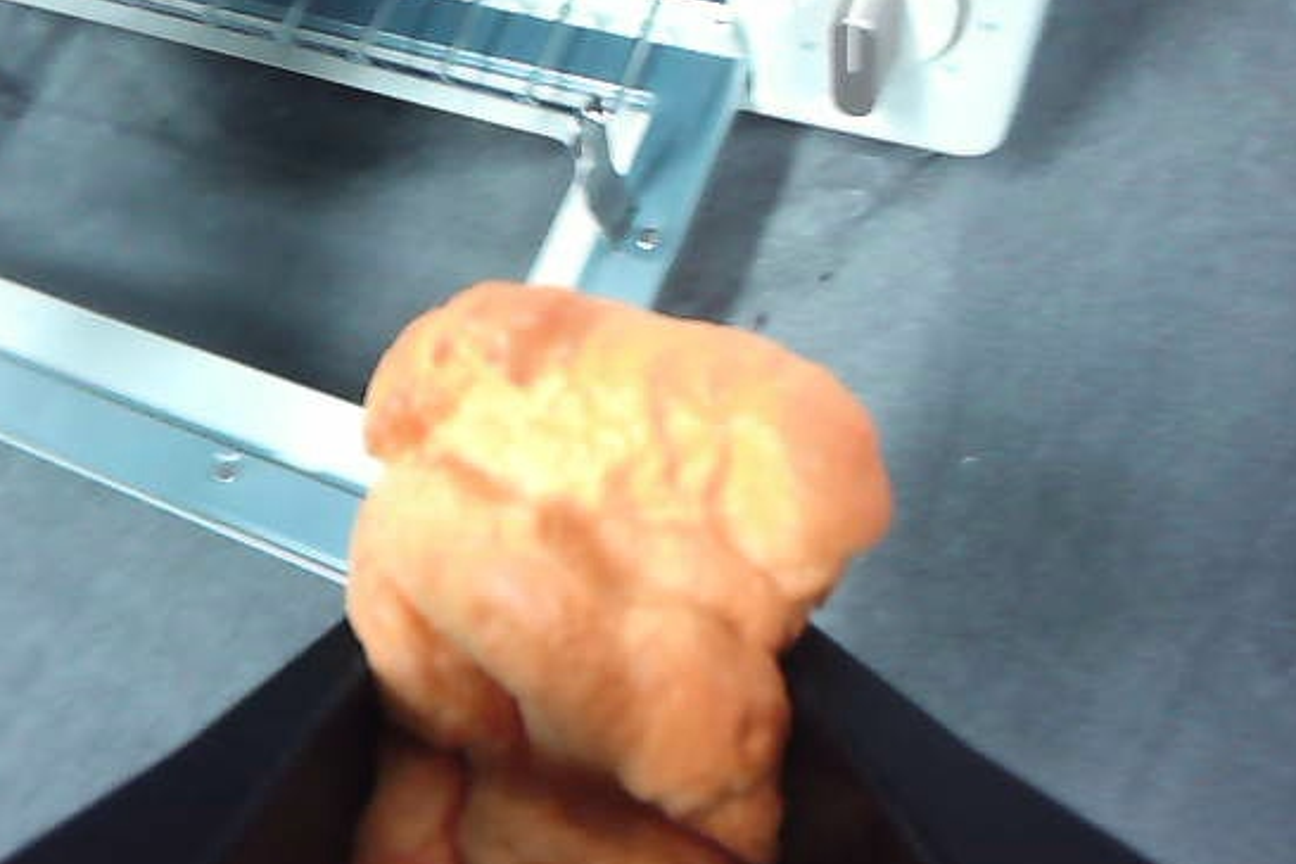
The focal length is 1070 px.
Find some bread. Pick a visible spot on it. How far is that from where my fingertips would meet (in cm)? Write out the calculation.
Where the fingertips would meet: pixel (575, 621), depth ≈ 12.3 cm
Bread: pixel (606, 558), depth ≈ 9.7 cm
Ahead = object depth − fingertip depth = 9.7 − 12.3 = -2.6 cm
Right of the fingertips ≈ 0.3 cm
Down from the fingertips ≈ -1.2 cm
Distance = √(ahead² + right² + down²) = √((-2.6)² + 0.3² + (-1.2)²) = 2.9 cm
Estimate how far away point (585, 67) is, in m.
0.297
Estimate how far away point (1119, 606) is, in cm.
25.3
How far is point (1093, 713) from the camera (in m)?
0.245
